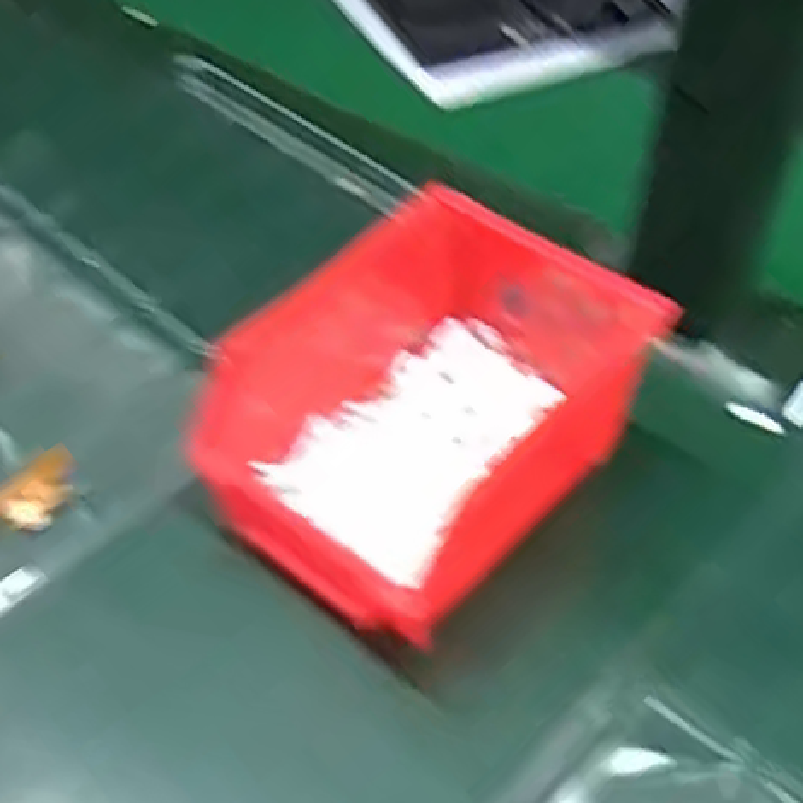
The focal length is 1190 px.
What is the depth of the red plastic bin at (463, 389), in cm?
42.0
